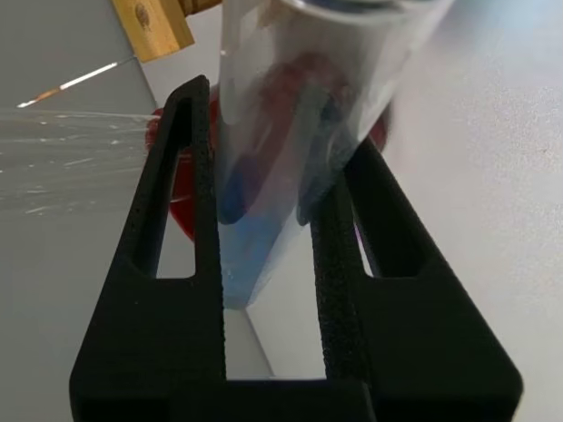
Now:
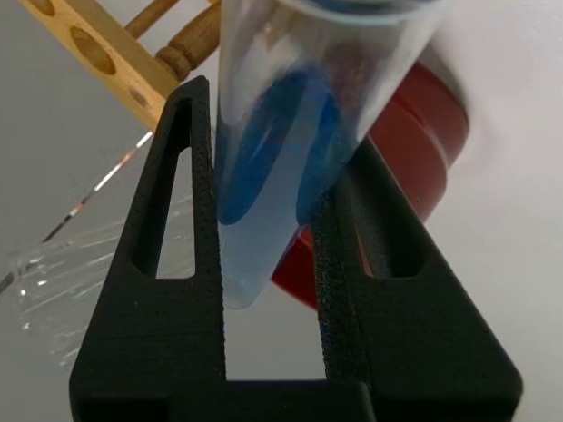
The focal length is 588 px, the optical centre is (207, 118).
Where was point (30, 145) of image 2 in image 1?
out of view
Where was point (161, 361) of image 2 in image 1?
on the gripper
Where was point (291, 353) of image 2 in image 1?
hidden
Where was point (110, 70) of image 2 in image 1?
out of view
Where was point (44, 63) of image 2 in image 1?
out of view
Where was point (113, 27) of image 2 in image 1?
out of view
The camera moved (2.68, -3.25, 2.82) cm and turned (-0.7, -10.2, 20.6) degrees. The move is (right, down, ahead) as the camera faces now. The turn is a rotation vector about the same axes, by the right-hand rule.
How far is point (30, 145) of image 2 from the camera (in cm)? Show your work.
Match in image 1: out of view, so can't triangulate
Estimated depth ≈ 40.1 cm
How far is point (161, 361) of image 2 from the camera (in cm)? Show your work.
Match in image 1: it moves with the camera, so can't triangulate
Estimated depth ≈ 7.1 cm
